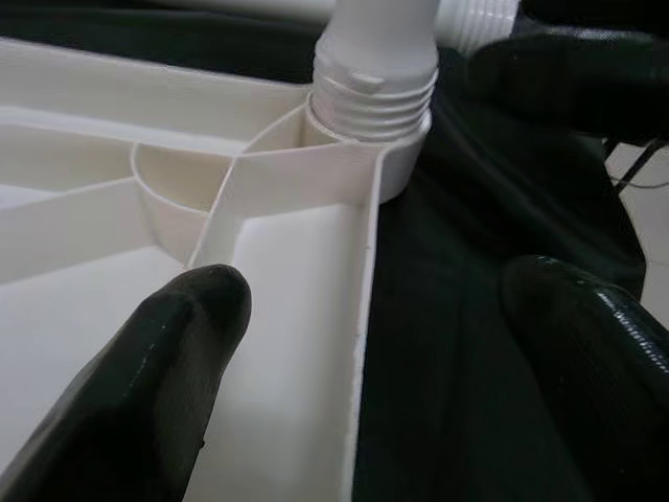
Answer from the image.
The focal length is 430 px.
(1) Would you say the spot at pixel x=342, y=254 or the spot at pixel x=444, y=181 is farther from the camera?
Solution: The spot at pixel x=444, y=181 lies farther out.
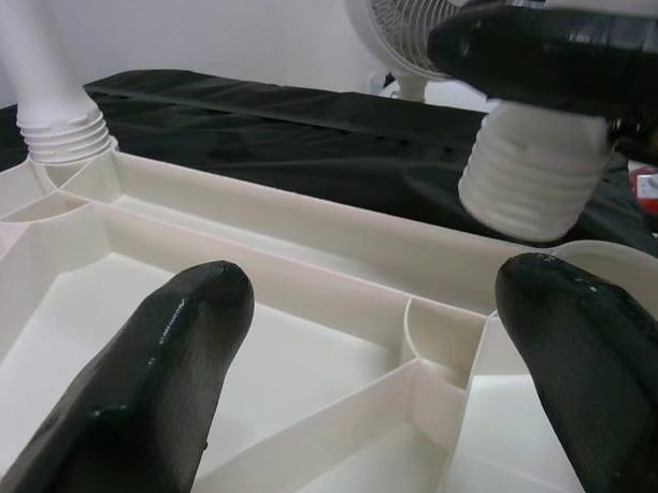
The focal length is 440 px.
(2) Would you say the spot at pixel x=418, y=25 or the spot at pixel x=317, y=416 is farther from the camera?
Solution: The spot at pixel x=418, y=25 lies farther out.
